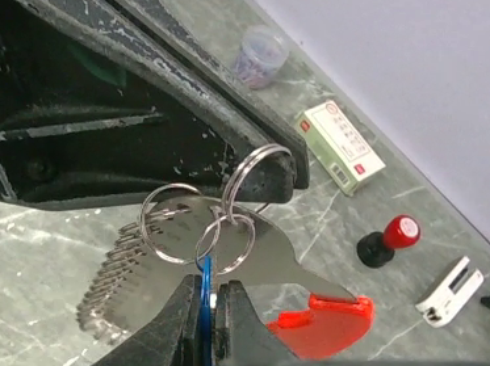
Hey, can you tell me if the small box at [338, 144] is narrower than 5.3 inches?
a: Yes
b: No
a
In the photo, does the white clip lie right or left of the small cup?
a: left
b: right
b
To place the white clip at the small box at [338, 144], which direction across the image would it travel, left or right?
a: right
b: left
b
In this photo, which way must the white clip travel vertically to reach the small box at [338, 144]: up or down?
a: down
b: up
b
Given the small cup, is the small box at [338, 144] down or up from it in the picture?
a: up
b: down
b
